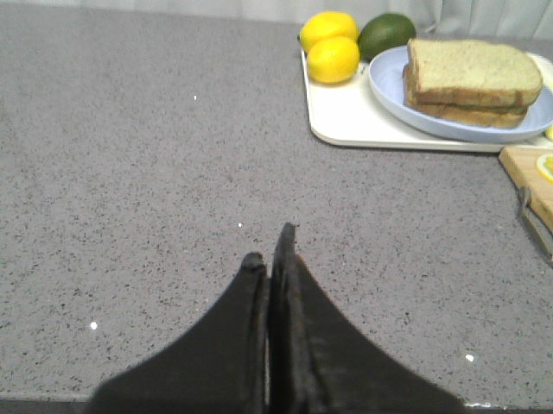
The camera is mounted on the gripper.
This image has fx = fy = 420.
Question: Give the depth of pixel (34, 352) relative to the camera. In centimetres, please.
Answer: 26.7 centimetres or so.

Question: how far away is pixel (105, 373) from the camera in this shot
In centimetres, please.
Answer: 26.0 centimetres.

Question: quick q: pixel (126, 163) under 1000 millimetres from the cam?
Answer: yes

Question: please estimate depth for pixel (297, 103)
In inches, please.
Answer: About 20.9 inches from the camera.

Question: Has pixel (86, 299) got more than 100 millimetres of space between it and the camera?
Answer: yes

